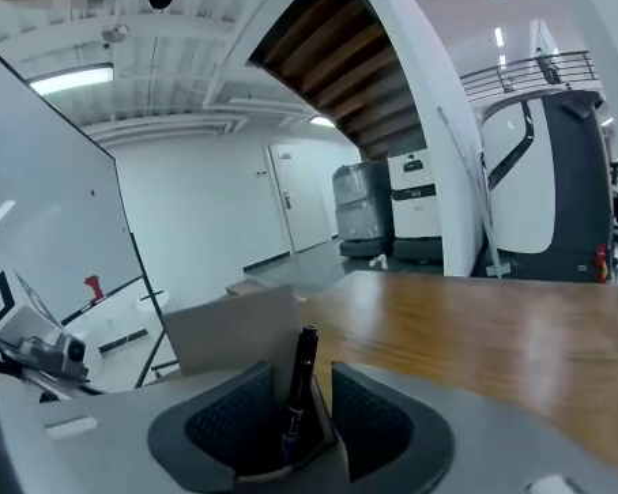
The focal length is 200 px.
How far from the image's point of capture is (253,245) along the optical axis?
3104 mm

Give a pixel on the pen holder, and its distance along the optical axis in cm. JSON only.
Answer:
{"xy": [221, 324], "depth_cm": 10.5}

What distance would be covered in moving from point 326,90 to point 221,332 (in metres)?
2.67

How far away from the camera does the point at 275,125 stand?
3.32 m

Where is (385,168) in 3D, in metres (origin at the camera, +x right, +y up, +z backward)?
(0.844, 0.870, -2.130)

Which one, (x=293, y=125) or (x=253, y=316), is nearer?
(x=253, y=316)

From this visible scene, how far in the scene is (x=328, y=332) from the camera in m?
0.33

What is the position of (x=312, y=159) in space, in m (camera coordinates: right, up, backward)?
(0.071, 1.664, -3.782)

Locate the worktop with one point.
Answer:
[545,327]

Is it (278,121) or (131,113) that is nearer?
(131,113)

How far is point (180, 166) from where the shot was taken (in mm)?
2451

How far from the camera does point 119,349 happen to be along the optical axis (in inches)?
69.43

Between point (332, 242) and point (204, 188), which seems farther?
point (332, 242)

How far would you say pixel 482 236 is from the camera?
1462 millimetres

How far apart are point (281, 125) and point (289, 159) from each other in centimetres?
60.9

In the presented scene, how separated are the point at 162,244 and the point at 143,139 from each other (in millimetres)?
1459

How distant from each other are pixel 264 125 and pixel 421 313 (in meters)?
3.74

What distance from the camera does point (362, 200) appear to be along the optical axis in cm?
209.4

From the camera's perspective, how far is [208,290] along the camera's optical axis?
265.6cm
